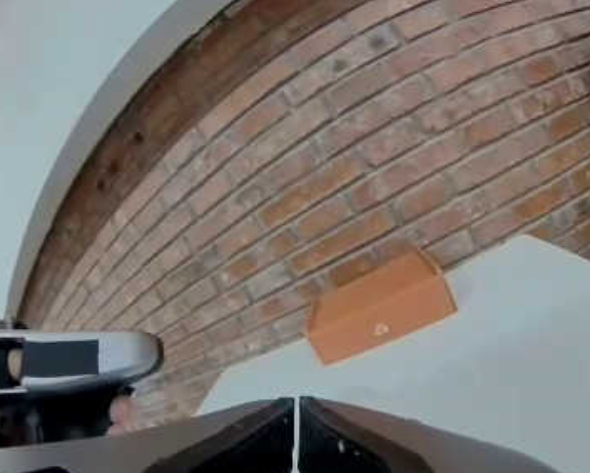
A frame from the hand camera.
which one is more distant pixel (219, 345) or pixel (201, 423)
Pixel (219, 345).

Length of the straight line joining pixel (361, 435) and pixel (493, 159)?
53.6 centimetres.

Estimate the distance between the camera and pixel (493, 159).
40.5 centimetres.

Please tell me whether pixel (114, 66) or pixel (361, 435) is farther from the camera.
Pixel (114, 66).

Given 81 centimetres, is pixel (507, 159) nearer the camera than that? Yes or no?
Yes.

